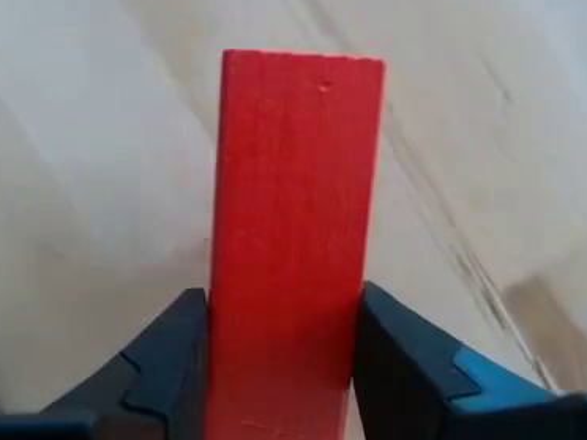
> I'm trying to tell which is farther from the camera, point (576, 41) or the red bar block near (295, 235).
point (576, 41)
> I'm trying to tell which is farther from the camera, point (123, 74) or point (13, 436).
point (123, 74)
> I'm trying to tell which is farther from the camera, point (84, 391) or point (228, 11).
point (228, 11)
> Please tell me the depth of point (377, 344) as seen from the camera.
8.4 centimetres
